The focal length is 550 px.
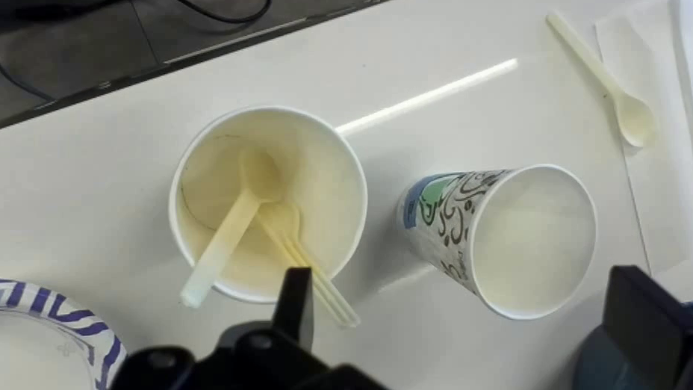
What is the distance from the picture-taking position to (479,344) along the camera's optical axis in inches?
17.01

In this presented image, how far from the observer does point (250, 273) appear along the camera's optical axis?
263mm

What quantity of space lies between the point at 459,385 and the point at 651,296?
12.72 inches

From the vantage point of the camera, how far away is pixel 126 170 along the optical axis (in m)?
0.322

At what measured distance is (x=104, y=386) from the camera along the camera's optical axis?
0.310 m

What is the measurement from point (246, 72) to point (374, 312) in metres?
0.187

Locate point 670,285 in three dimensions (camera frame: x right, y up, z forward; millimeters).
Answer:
(305, -85, 505)

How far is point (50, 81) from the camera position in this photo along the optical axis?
103.5 cm

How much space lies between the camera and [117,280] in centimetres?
32.7

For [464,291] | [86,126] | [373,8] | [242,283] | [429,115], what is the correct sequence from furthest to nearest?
[464,291] → [429,115] → [373,8] → [86,126] → [242,283]

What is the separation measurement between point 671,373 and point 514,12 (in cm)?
33.3

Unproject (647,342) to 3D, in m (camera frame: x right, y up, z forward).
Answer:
(0.075, -0.037, 0.134)

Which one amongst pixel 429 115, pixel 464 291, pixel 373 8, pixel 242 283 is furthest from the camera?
pixel 464 291

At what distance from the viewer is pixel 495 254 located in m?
0.370

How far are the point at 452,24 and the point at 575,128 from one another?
13.8cm

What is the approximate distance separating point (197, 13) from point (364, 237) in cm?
88.6

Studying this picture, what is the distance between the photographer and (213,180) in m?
0.332

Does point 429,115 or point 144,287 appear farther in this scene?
point 429,115

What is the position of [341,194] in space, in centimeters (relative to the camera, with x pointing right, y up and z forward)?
(-0.2, 0.0, 27.4)

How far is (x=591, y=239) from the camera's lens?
0.312 m

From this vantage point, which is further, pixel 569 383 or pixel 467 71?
pixel 569 383

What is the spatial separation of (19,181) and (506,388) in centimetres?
38.4

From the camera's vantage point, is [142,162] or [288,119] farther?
[142,162]
